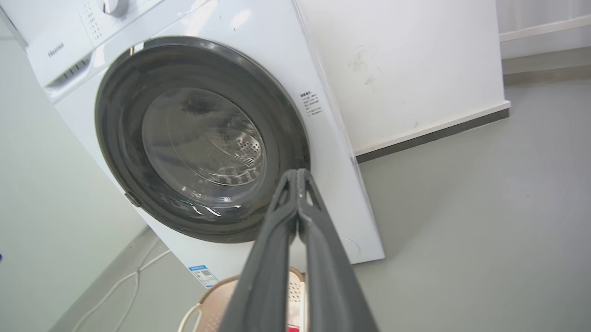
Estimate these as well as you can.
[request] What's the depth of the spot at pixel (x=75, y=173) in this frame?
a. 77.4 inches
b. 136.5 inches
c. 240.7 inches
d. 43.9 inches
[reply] d. 43.9 inches
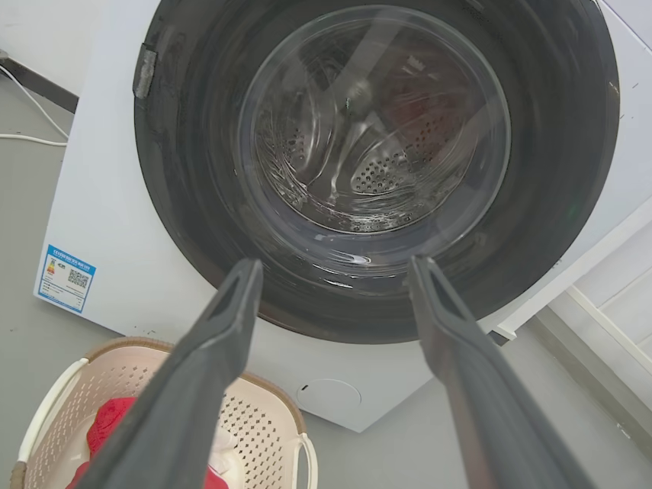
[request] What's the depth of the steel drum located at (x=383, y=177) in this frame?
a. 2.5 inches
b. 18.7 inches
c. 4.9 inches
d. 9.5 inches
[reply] b. 18.7 inches
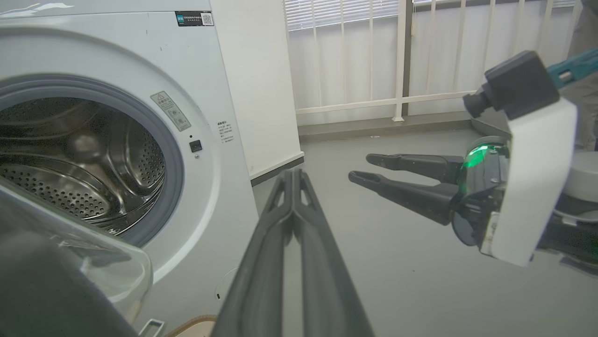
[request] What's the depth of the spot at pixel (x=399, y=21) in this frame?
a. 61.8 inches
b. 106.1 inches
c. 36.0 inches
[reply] a. 61.8 inches
